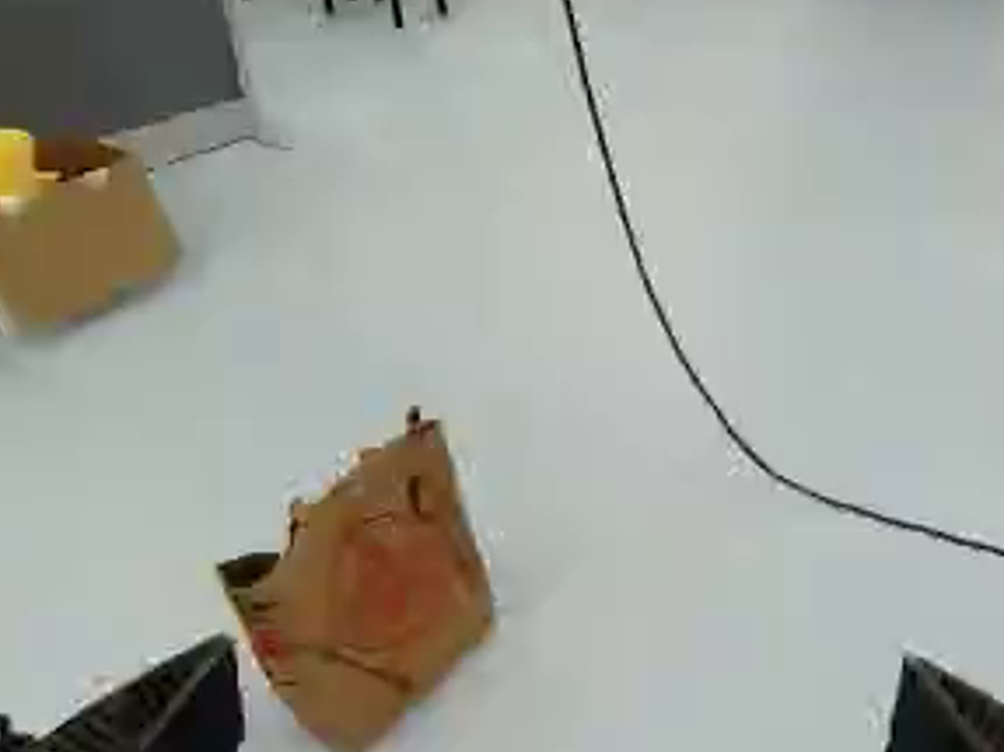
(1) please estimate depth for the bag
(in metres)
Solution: 1.14m
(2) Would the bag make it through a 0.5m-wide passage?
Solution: Yes
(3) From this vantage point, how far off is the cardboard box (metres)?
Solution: 1.93m
